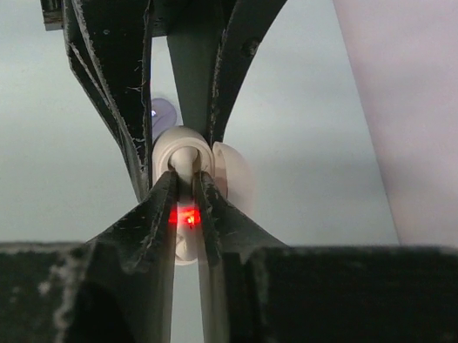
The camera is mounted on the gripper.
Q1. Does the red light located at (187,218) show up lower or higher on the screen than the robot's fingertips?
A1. lower

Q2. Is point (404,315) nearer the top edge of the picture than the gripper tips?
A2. no

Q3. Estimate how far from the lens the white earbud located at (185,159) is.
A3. 5.8 in

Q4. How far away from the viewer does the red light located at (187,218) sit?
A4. 5.8 in

